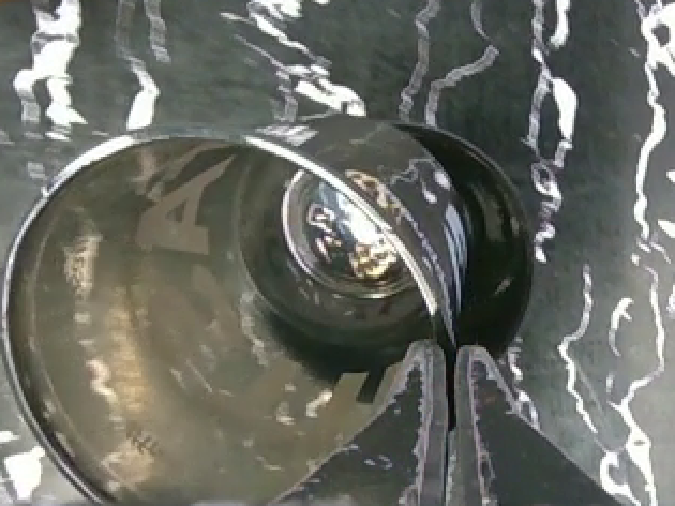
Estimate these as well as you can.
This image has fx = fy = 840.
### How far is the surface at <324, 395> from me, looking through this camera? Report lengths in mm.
~213 mm.

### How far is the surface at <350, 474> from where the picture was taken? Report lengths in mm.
~88 mm.

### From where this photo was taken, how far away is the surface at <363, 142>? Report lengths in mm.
~171 mm.

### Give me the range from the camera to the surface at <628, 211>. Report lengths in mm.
~381 mm.

